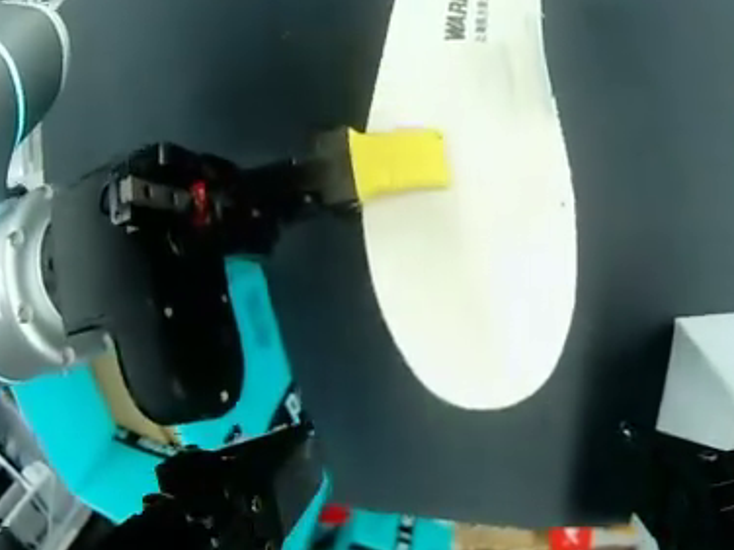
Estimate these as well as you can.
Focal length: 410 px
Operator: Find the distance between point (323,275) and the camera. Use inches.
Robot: roughly 14.0 in
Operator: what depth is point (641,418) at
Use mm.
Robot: roughly 313 mm
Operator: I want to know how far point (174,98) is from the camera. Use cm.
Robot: roughly 34.1 cm
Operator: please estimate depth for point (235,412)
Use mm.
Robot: roughly 305 mm
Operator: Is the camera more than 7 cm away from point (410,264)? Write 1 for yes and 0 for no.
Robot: 1
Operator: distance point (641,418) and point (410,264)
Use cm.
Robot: roughly 32.0 cm
